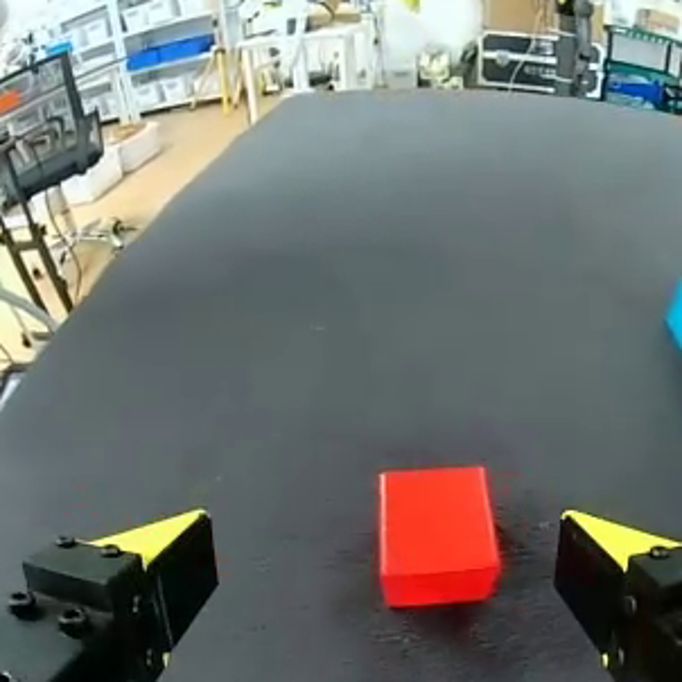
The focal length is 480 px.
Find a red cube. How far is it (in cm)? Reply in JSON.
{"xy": [439, 536], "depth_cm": 10.9}
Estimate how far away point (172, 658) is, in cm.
10.9
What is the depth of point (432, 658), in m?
0.11
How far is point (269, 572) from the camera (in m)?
0.13
